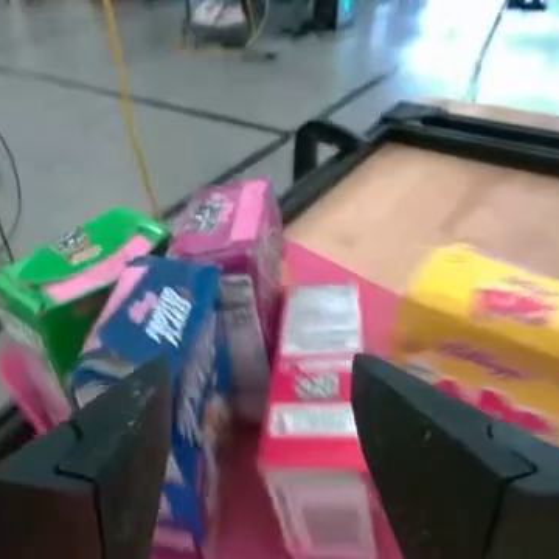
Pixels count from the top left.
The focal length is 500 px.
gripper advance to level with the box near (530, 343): 2.3 in
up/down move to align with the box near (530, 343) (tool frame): down 0.9 in
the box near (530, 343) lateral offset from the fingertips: right 3.9 in
